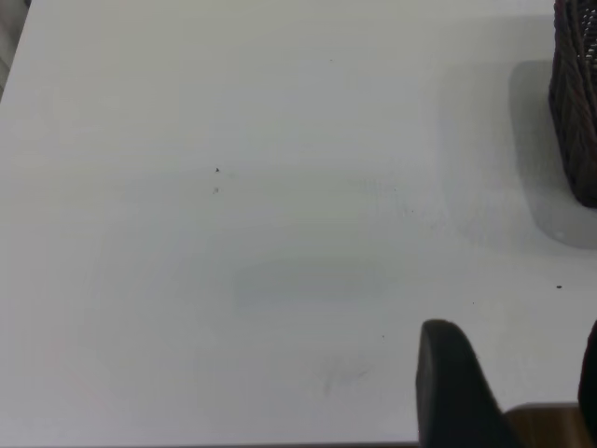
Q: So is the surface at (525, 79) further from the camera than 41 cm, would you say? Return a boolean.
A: true
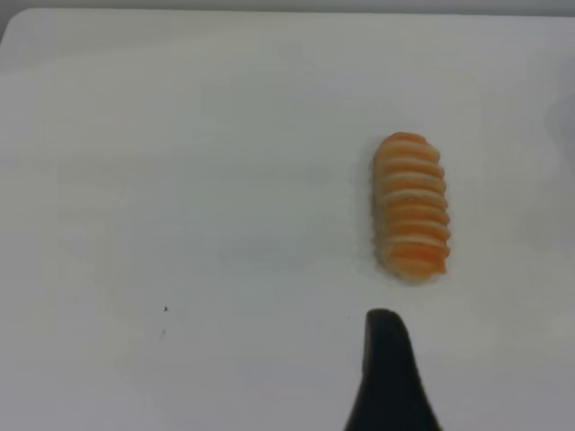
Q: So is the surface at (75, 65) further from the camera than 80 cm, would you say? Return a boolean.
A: false
